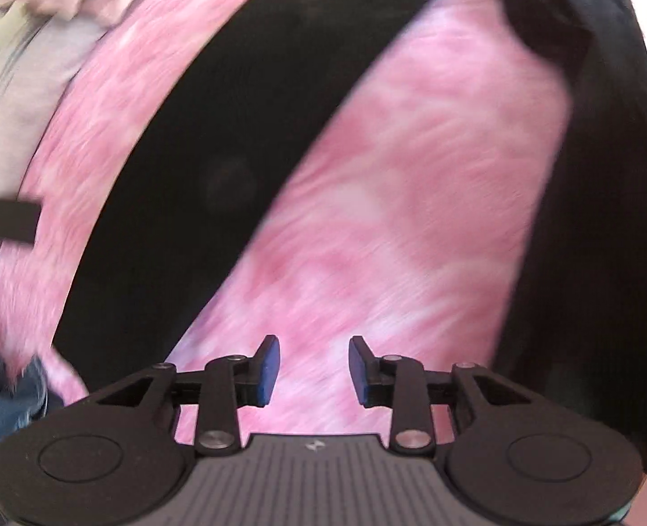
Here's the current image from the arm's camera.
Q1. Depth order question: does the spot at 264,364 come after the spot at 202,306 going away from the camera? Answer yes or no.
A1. no

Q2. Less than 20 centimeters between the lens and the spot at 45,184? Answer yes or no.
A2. no

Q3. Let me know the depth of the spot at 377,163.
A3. 22.2 centimeters

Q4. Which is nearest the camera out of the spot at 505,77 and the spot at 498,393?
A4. the spot at 498,393

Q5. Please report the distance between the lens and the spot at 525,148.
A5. 19.5 centimeters

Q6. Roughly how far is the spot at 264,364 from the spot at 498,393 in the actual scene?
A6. 6.9 centimeters

